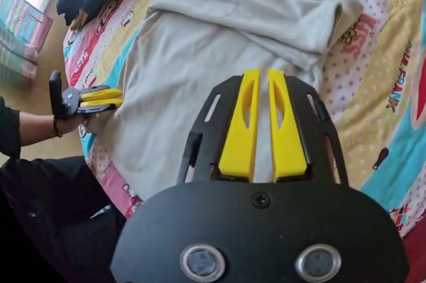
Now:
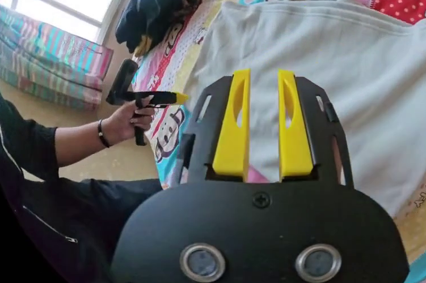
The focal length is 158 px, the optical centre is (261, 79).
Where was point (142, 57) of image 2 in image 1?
[77, 31]
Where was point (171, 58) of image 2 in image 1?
[100, 36]
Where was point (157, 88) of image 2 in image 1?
[85, 65]
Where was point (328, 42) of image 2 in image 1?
[222, 41]
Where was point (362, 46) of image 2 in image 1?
[248, 49]
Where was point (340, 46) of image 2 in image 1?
[230, 46]
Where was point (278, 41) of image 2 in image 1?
[184, 34]
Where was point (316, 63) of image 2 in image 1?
[208, 58]
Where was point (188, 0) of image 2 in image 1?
out of view
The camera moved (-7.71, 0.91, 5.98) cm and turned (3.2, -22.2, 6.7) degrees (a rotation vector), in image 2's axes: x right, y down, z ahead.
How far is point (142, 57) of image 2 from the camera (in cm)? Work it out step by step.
Same point in image 1: (77, 31)
Lens distortion: too large to triangulate
Estimated depth ≈ 79.6 cm
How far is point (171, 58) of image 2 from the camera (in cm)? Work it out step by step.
Same point in image 1: (100, 36)
Lens distortion: too large to triangulate
Estimated depth ≈ 56.2 cm
